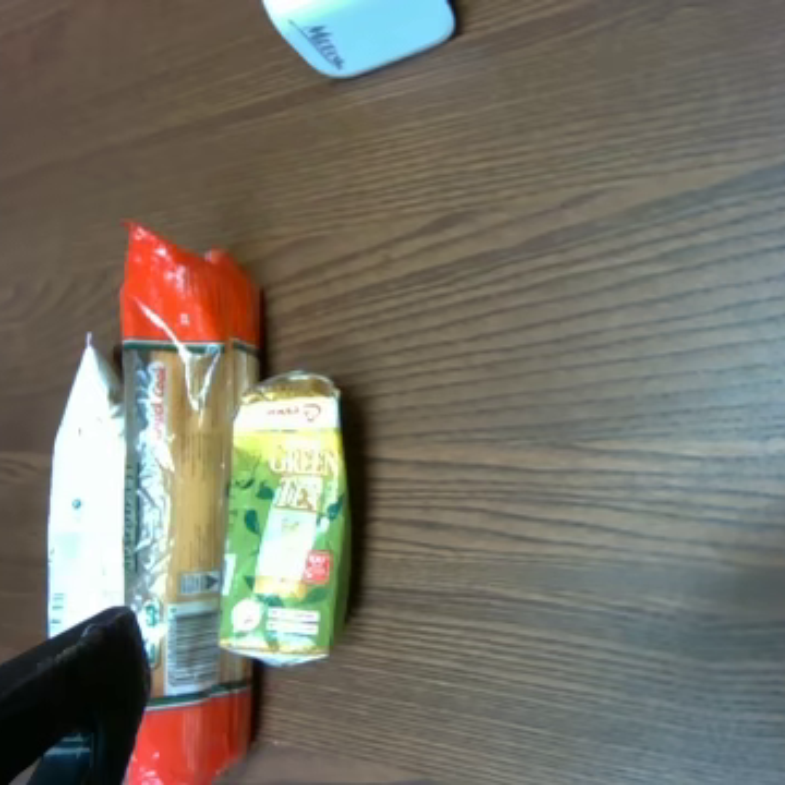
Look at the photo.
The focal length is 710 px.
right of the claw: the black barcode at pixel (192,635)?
no
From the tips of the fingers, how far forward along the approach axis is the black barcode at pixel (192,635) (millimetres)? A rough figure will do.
198
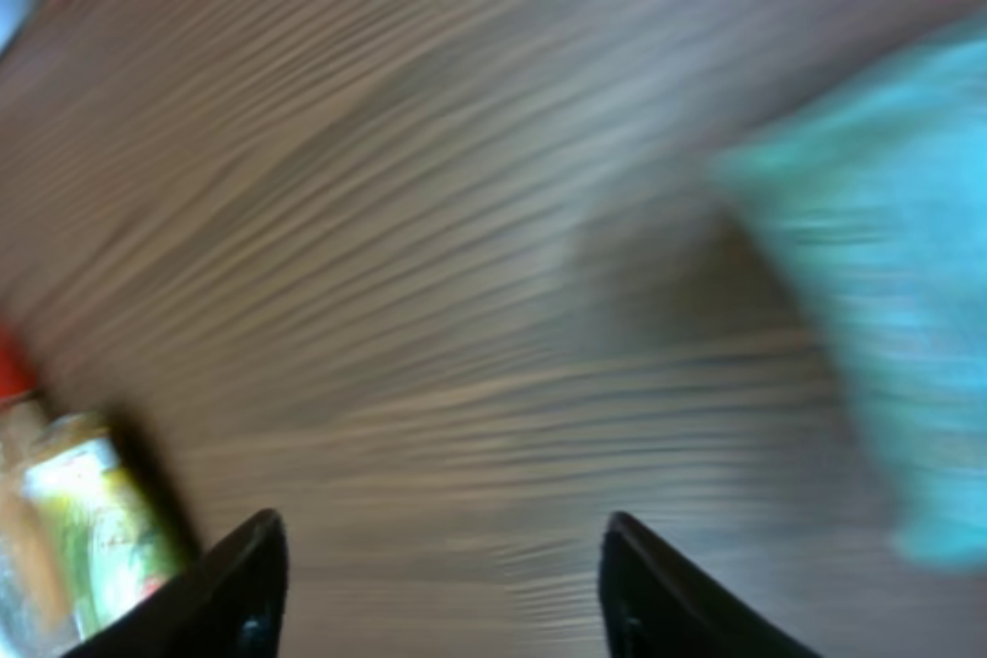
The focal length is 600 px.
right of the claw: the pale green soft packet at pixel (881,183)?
yes
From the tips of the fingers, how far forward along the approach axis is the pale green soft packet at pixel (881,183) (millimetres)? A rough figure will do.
98
